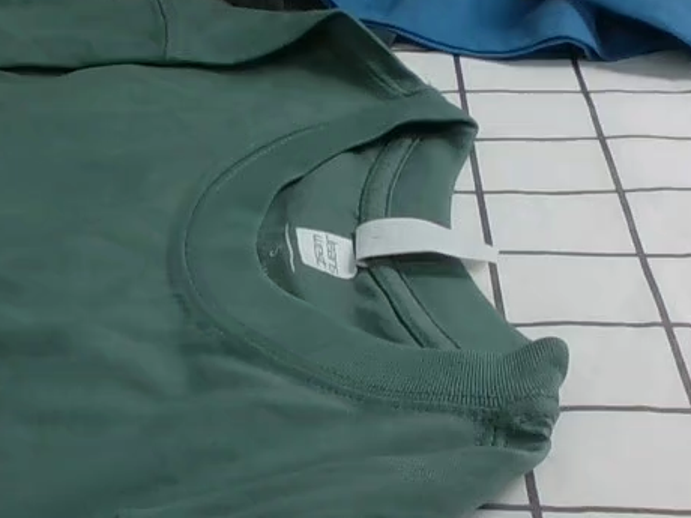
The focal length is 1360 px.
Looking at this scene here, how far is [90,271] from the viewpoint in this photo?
1.389 feet

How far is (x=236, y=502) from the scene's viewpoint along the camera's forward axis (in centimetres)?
33.1

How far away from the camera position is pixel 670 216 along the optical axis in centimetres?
46.5

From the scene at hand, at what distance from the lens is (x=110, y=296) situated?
1.352 ft

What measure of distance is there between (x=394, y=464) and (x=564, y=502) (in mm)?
44

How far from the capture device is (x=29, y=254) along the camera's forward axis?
43.2cm

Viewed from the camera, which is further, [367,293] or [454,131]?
[454,131]

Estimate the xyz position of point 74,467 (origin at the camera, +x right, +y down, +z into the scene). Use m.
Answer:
(-0.071, 0.054, 0.350)

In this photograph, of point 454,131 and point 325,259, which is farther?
point 454,131

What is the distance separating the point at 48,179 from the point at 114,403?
0.131 meters

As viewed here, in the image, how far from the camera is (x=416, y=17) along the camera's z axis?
0.585 metres

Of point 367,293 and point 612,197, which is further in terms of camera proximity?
point 612,197

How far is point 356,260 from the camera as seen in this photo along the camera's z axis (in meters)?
0.437

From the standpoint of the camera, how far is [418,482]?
1.093 ft

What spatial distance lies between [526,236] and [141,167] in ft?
0.449

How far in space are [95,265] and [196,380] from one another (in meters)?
0.069

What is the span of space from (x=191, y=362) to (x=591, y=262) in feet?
0.449

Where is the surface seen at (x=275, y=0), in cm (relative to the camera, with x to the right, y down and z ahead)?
(-3.1, -11.3, 60.0)

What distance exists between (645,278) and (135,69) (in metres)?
0.225

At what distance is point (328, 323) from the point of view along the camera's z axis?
15.60 inches

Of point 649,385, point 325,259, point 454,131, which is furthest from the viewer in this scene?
point 454,131

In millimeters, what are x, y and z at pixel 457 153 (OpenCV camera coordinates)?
(41, -38, 499)

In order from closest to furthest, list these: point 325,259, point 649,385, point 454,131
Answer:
point 649,385, point 325,259, point 454,131
